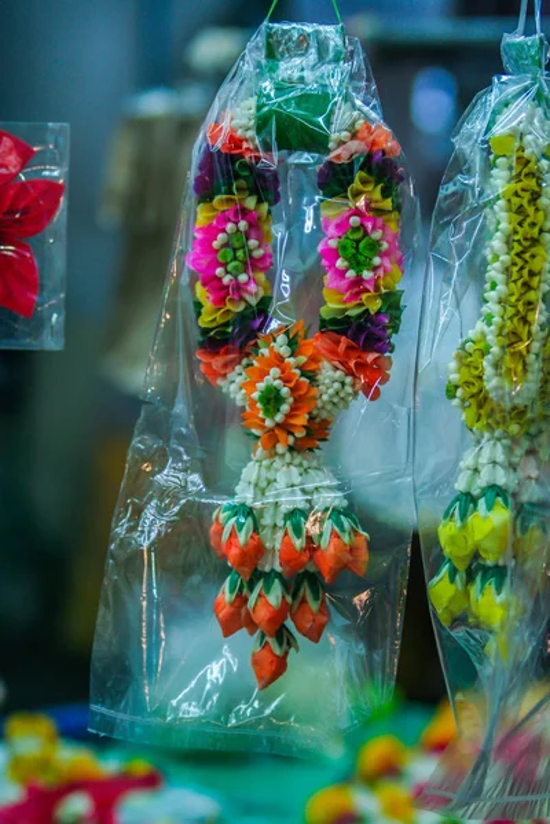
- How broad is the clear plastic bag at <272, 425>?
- 0.132 m
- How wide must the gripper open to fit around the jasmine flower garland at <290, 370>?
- 0.090 m
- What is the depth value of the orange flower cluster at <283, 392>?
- 0.754 m
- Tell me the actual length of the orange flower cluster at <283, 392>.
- 0.056 m
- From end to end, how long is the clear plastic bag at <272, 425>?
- 0.359 m
